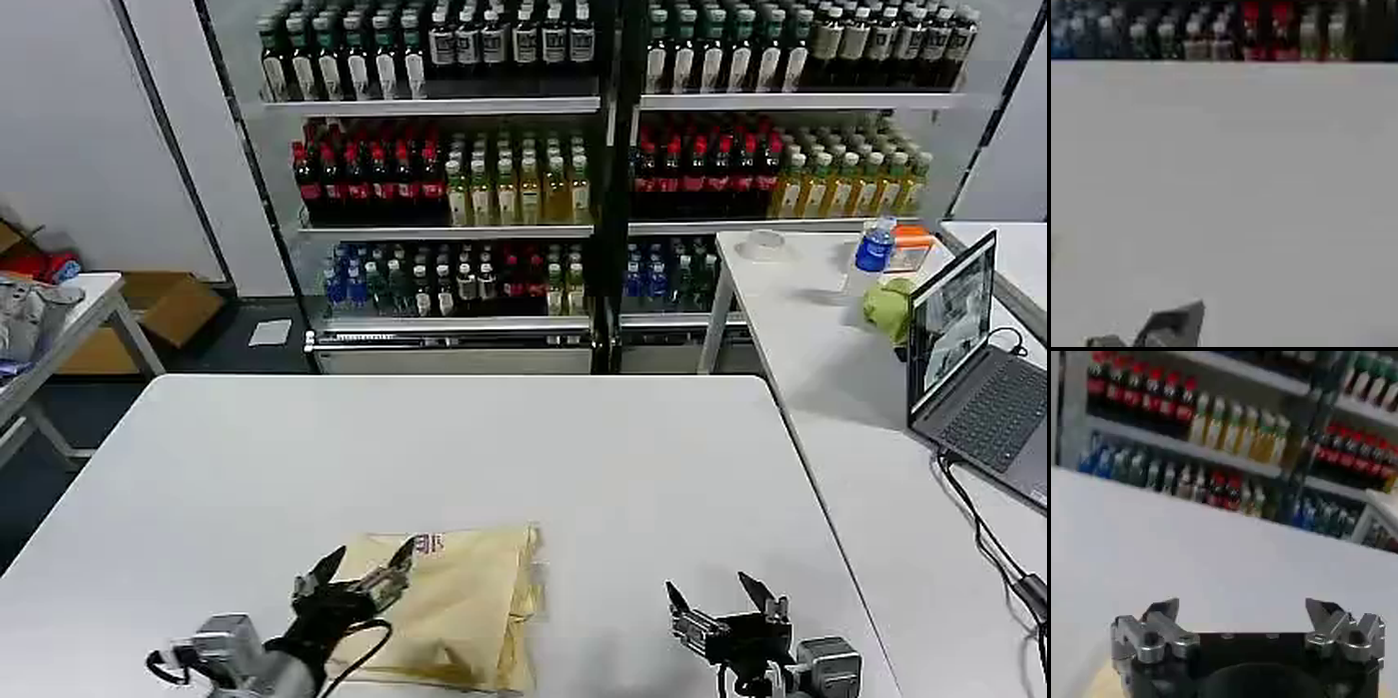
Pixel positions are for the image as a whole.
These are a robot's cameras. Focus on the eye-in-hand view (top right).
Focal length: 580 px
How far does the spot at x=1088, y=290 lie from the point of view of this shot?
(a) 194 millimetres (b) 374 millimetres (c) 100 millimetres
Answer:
(b)
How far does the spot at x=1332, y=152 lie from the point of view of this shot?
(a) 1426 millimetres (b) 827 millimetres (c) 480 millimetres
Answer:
(c)
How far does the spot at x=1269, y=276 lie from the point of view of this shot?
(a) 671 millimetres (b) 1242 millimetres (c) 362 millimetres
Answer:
(c)
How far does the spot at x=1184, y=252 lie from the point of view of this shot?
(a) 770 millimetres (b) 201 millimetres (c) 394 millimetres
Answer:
(c)
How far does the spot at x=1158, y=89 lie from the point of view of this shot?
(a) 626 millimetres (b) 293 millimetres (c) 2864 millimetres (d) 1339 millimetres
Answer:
(a)
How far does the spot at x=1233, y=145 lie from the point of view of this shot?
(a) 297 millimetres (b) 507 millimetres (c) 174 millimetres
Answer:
(b)
